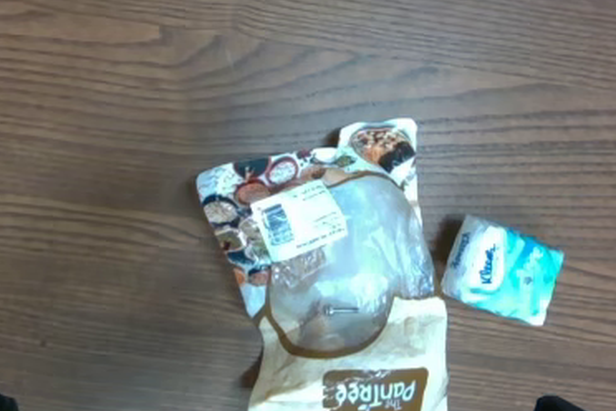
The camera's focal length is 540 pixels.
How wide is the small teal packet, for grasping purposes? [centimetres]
7 centimetres.
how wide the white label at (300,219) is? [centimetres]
5 centimetres.
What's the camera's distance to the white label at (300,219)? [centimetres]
32 centimetres.
